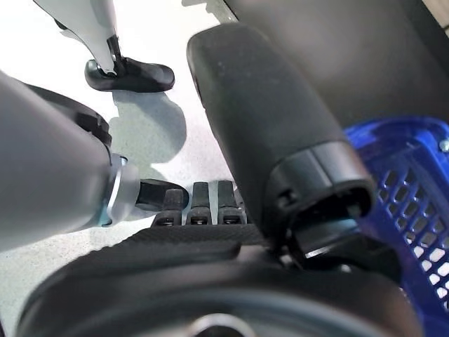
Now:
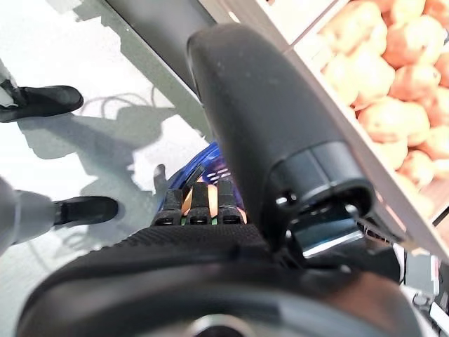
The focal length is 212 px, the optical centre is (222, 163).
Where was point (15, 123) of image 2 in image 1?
[110, 93]
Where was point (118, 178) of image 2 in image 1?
[193, 167]
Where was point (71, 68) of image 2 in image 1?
[171, 49]
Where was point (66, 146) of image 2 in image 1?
[151, 125]
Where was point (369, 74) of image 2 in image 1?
out of view
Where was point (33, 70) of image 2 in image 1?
[136, 46]
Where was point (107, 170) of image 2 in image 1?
[185, 158]
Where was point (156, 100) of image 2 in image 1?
hidden
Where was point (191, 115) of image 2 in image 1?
hidden
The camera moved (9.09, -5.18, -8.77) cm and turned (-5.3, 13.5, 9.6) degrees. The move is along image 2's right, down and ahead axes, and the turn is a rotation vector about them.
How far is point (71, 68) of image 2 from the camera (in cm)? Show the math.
Match in image 1: (171, 49)
Lens distortion: small
Corrected for the turn = (171, 49) rotated by (5.3, -13.5, -9.6) degrees = (85, 25)
Parallax in y = 25 - 68 = -43 px
Pixels from centre = 25 - 163 = -138 px
Depth = (focal length * move down - pixels from centre * move ahead) / parallax = (212 * (-5.18) - (-138) * (-8.77)) / (-43) = (-1098.16 - 1210.26) / (-43) = -2308.42 / (-43) = 53.7 cm
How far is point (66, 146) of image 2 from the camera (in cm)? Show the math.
Match in image 1: (151, 125)
Lens distortion: small
Corrected for the turn = (151, 125) rotated by (5.3, -13.5, -9.6) degrees = (79, 117)
Parallax in y = 117 - 146 = -29 px
Pixels from centre = 117 - 163 = -46 px
Depth = (focal length * move down - pixels from centre * move ahead) / parallax = (212 * (-5.18) - (-46) * (-8.77)) / (-29) = (-1098.16 - 403.42) / (-29) = -1501.58 / (-29) = 51.8 cm
